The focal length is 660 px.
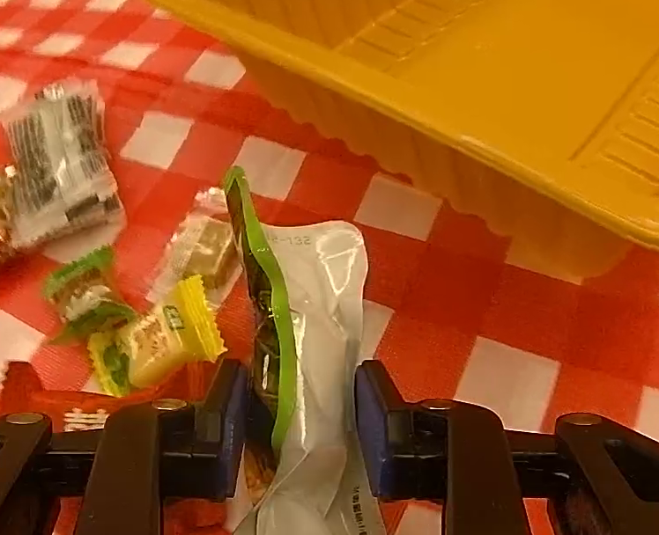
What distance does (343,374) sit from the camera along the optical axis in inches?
5.08

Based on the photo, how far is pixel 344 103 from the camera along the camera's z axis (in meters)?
0.22

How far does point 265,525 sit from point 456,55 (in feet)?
0.74

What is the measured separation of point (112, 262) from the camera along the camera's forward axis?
226mm

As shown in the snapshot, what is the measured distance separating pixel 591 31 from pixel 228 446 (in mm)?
271

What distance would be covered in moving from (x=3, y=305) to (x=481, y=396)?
0.17m

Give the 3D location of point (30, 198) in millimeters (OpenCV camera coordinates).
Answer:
(-114, -25, 232)

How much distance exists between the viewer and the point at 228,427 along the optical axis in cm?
9.7

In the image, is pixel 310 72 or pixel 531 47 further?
pixel 531 47

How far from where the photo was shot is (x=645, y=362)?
18.2 centimetres

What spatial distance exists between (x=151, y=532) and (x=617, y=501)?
0.172ft

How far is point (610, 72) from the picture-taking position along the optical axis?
26.2cm

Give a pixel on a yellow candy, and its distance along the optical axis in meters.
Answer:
(161, 330), 0.192 meters

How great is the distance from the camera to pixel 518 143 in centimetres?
14.9

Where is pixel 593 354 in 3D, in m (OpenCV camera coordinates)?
(0.080, 0.027, 0.187)

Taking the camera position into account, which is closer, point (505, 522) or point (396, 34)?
point (505, 522)

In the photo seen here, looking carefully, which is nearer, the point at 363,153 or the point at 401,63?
the point at 363,153

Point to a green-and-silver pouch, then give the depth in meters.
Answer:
[316, 313], 0.134 meters

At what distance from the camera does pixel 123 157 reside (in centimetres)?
26.1
